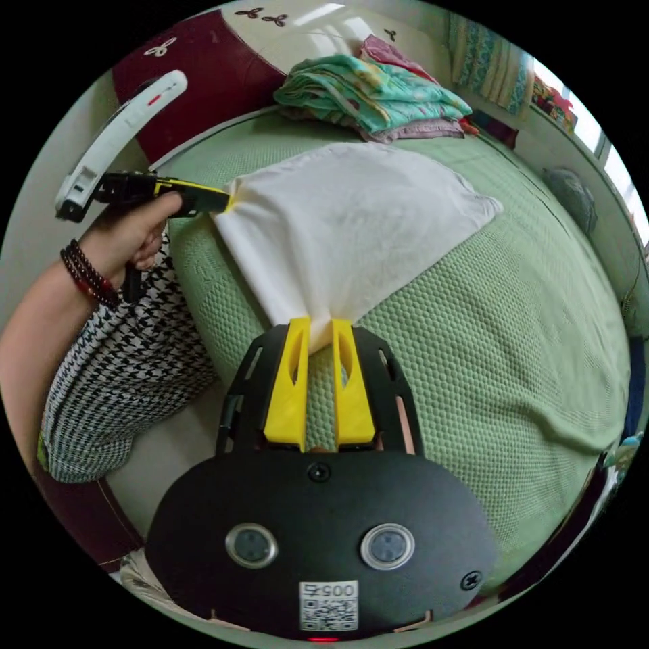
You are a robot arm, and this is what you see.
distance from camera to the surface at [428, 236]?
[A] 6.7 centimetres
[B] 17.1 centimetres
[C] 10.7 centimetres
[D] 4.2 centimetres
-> [B] 17.1 centimetres
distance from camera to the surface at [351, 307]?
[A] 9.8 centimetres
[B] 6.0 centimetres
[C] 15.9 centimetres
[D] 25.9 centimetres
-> [C] 15.9 centimetres
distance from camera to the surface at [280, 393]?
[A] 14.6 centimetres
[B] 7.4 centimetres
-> [B] 7.4 centimetres
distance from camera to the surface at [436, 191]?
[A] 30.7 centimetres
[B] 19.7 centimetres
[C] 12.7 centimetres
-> [B] 19.7 centimetres
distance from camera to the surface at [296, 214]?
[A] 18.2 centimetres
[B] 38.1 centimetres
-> [A] 18.2 centimetres
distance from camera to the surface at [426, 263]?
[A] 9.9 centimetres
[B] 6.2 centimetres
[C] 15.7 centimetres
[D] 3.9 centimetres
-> [C] 15.7 centimetres
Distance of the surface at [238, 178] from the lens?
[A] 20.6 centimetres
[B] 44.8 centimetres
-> [A] 20.6 centimetres
